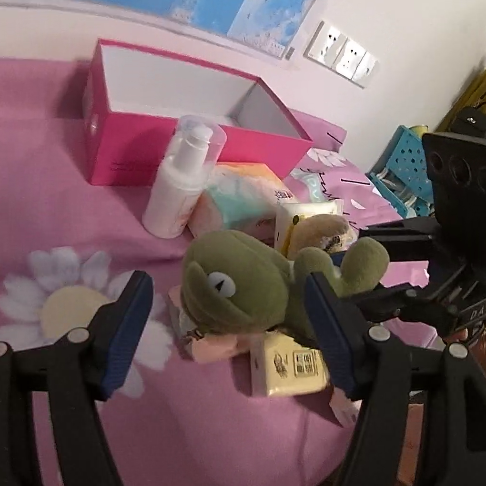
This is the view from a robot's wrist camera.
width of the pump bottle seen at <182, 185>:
0.042 metres
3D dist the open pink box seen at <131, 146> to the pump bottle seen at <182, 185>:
0.071 metres
